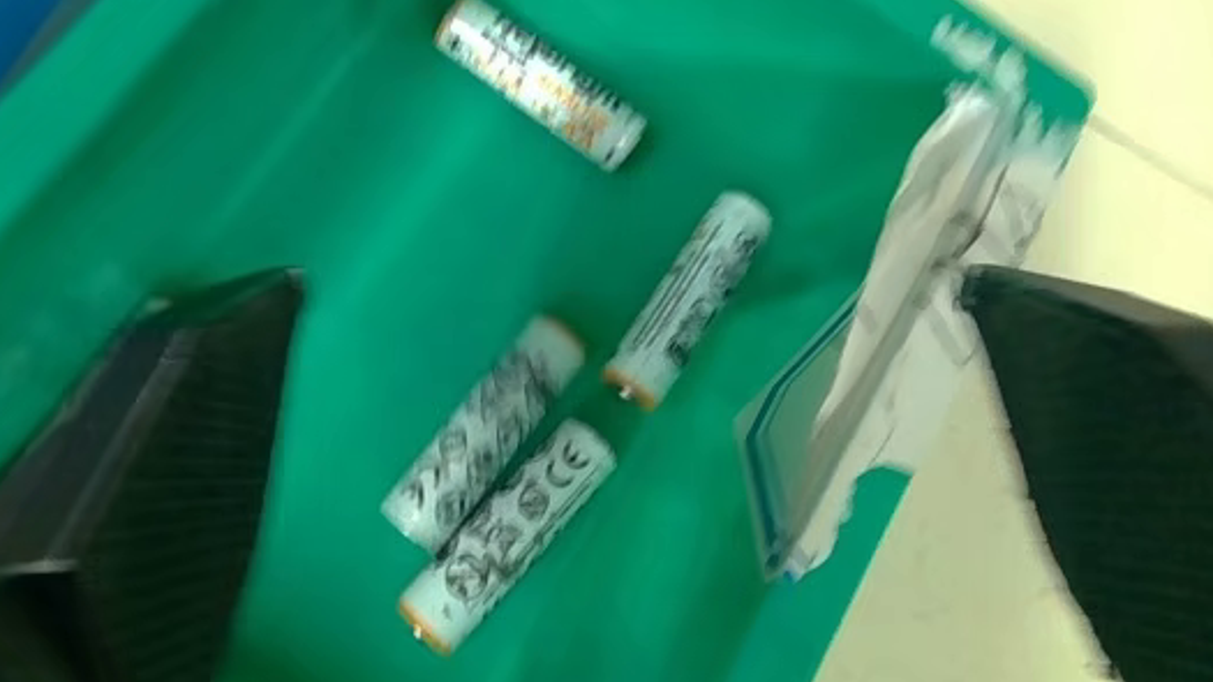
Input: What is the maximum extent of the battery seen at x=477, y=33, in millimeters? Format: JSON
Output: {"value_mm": 53}
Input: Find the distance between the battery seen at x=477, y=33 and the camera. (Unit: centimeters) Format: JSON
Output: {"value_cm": 21.1}
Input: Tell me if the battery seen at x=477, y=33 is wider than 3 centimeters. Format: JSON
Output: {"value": false}
